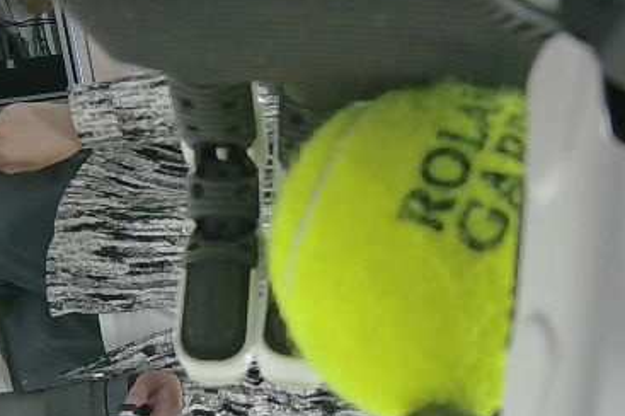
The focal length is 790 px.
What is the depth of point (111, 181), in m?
1.077
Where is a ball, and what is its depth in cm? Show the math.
Pixel: (401, 202)
Endpoints: (376, 415), (409, 91)
Span in the image = √((409 − 376)² + (415 − 91)²) = 326 px
Physical span ≈ 4.6 cm
Depth = focal length × physical span / span in the image = 790 × 4.6 / 326 = 11.1 cm
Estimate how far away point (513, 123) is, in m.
0.103
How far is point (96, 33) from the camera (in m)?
0.092
